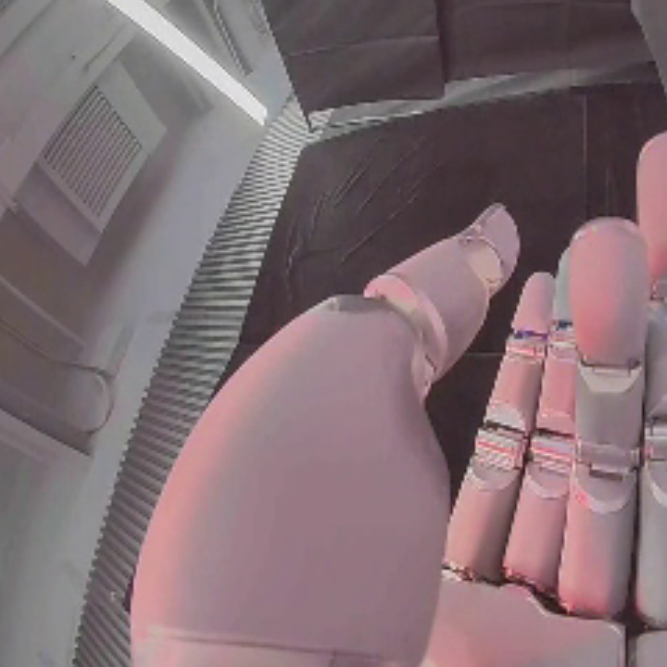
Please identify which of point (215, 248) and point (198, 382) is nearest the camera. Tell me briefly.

Pretty sure it's point (198, 382).

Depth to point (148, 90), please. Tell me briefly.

1.87 m.

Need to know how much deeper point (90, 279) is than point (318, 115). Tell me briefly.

By about 0.23 m.

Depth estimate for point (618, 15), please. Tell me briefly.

Looks like 0.70 m.

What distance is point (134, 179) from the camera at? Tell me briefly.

Looks like 1.89 m.

